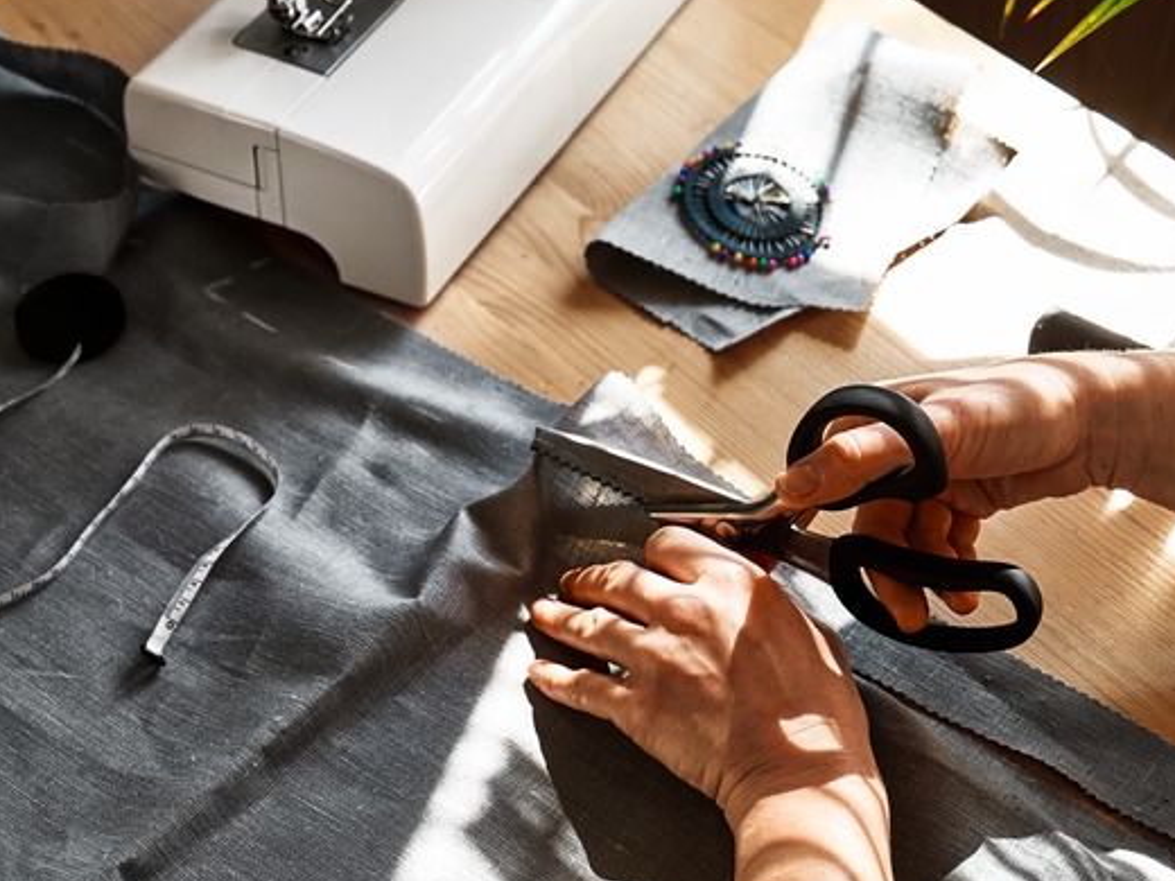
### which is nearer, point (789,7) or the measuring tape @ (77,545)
the measuring tape @ (77,545)

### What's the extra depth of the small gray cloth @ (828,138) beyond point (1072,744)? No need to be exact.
23 centimeters

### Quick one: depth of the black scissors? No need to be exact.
108 centimeters

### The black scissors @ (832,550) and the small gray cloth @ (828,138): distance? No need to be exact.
32 centimeters

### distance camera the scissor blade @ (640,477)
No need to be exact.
115 centimeters

